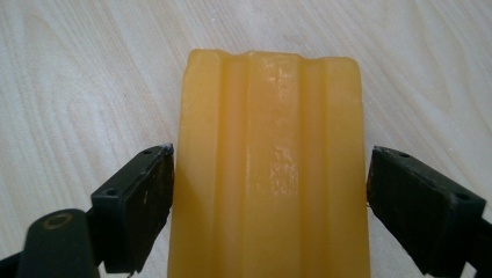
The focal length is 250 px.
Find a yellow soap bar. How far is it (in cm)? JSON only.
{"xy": [270, 211], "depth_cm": 9.0}
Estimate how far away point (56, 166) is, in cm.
11.9
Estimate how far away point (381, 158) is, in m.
0.082
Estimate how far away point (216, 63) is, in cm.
9.9
